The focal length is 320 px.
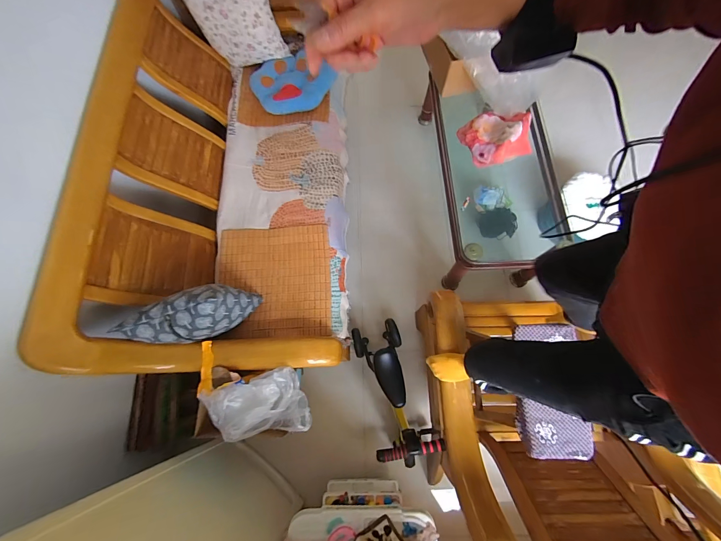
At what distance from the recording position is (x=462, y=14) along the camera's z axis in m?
0.27

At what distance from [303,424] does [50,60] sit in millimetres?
1964

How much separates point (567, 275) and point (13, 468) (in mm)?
1581

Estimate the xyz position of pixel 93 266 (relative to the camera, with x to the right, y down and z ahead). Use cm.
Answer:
(-84.0, -1.4, 99.7)

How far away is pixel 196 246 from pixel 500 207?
149.8cm

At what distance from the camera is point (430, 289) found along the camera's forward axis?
5.664 ft

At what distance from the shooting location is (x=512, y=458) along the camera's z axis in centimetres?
105.3

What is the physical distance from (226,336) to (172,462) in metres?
0.42

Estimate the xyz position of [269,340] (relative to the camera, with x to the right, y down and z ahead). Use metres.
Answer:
(-0.320, 0.244, 1.108)

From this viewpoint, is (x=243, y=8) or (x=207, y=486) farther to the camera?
(x=243, y=8)

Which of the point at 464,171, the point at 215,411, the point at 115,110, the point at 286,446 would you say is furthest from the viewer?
the point at 464,171

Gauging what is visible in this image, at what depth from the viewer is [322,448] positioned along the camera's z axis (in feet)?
4.75

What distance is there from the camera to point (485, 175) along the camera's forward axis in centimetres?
172.7

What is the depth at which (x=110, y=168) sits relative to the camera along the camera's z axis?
1067 mm

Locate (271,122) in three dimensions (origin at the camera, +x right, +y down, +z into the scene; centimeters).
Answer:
(-44.3, -73.4, 157.4)

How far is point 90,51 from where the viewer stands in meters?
1.56

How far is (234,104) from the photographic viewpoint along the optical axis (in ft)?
5.12

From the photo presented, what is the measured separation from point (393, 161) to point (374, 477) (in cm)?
171.1

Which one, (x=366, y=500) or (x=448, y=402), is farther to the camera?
(x=366, y=500)

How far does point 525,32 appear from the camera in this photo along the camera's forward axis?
0.28 m

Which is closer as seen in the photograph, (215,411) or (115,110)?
(215,411)

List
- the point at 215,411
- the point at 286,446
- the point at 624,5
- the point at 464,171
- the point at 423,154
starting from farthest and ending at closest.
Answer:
the point at 423,154
the point at 464,171
the point at 286,446
the point at 215,411
the point at 624,5

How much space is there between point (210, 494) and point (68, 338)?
671 mm
